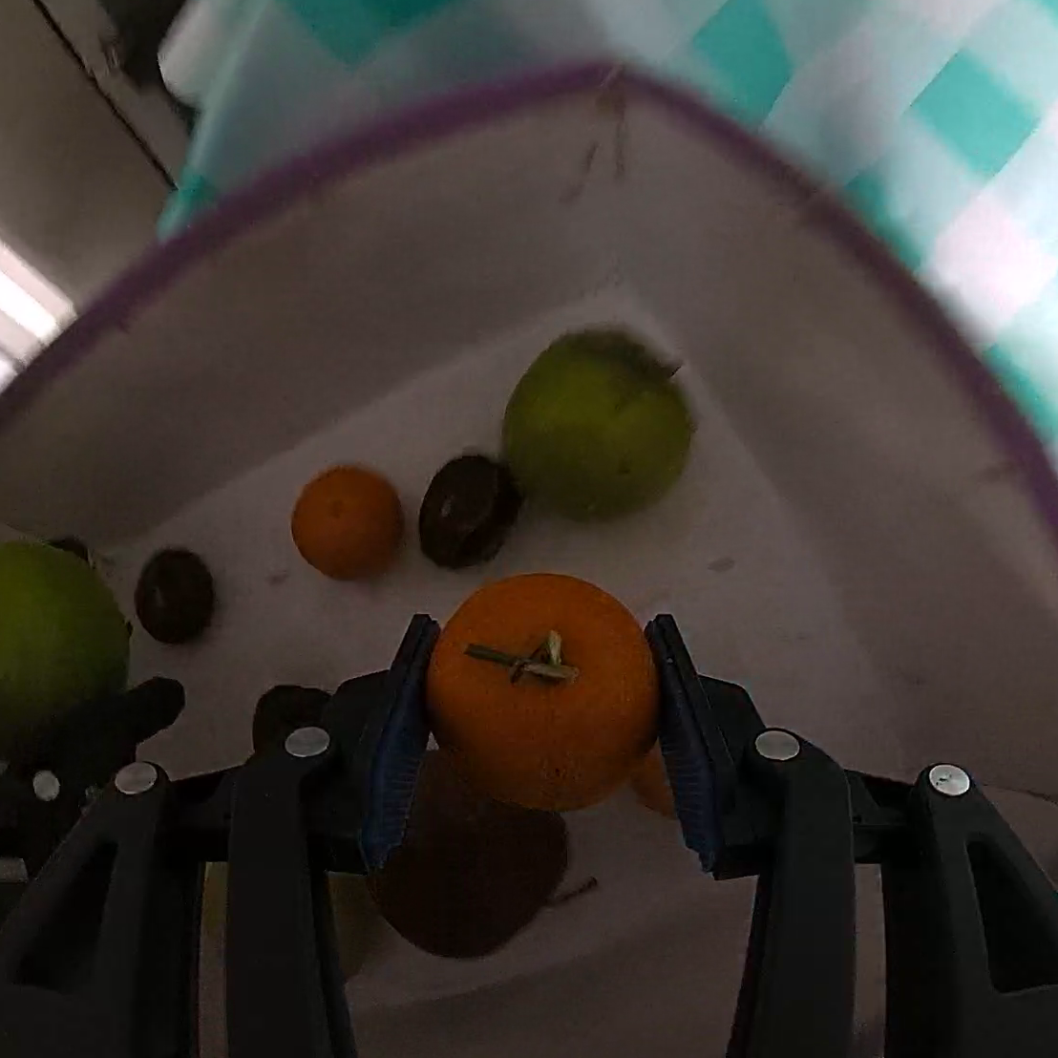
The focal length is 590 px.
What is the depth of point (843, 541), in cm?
18.4
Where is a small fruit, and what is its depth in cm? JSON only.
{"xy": [345, 523], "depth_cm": 19.8}
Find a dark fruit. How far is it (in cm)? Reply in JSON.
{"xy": [175, 593], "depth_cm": 21.2}
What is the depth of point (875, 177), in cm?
22.5
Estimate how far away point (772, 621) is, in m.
0.20
